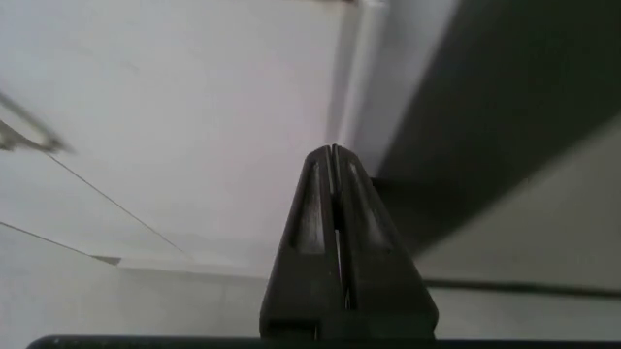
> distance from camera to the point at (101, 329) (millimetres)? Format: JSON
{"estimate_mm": 722}
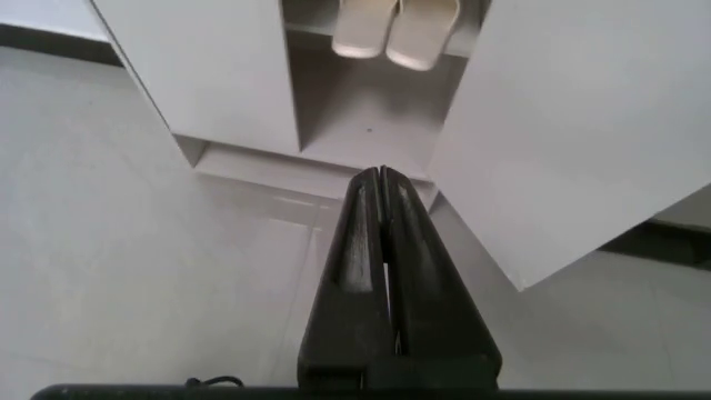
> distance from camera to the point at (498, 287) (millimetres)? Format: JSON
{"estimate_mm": 681}
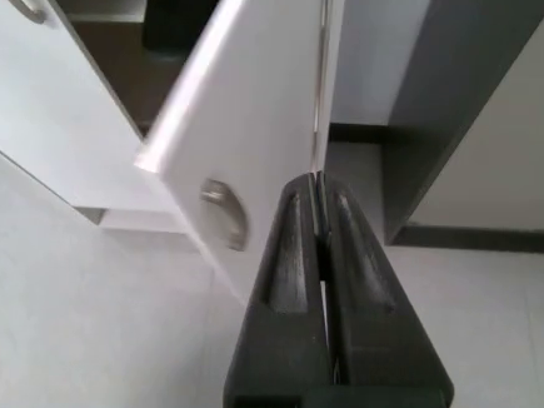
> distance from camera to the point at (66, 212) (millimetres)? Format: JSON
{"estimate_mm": 1059}
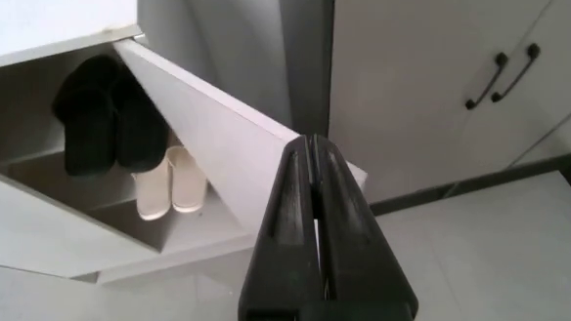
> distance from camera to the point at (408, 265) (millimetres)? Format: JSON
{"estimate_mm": 1031}
